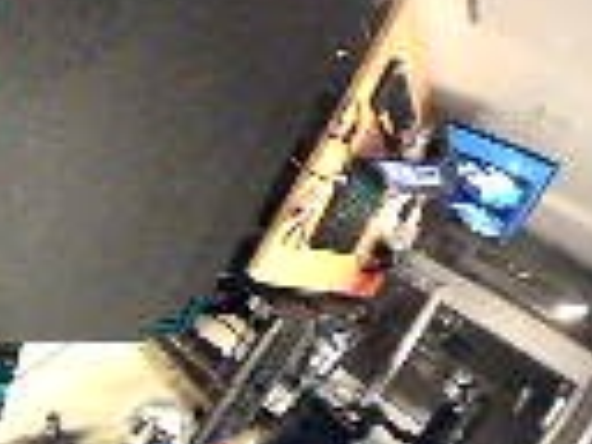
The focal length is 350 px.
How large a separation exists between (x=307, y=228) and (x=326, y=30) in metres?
0.429

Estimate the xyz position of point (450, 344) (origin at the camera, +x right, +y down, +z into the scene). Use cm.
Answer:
(153.8, 118.5, 324.1)

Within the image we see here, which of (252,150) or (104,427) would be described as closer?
(252,150)

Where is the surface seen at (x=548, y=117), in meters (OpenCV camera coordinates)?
(0.765, -0.299, 0.911)

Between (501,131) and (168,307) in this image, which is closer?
(168,307)

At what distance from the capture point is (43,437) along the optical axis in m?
1.448

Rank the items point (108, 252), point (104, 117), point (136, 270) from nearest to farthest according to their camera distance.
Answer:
point (104, 117) → point (108, 252) → point (136, 270)

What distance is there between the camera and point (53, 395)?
140.4 cm

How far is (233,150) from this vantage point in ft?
1.628

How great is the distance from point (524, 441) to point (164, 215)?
12.936 feet

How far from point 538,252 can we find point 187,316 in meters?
2.083

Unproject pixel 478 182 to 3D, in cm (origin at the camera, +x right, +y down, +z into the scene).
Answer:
(66.5, -13.7, 121.3)

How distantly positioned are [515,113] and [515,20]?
38.0cm

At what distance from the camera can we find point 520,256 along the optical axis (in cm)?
212.9

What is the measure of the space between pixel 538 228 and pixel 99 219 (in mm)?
1949

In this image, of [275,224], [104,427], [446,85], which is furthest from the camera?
[104,427]

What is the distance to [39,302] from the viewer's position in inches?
12.90

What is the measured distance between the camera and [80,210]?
1.093 ft

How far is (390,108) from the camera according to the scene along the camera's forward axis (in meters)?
0.863

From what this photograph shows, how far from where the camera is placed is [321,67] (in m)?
0.589

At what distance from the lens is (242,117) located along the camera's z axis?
19.02 inches

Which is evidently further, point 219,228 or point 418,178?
point 418,178

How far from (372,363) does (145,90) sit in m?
3.276
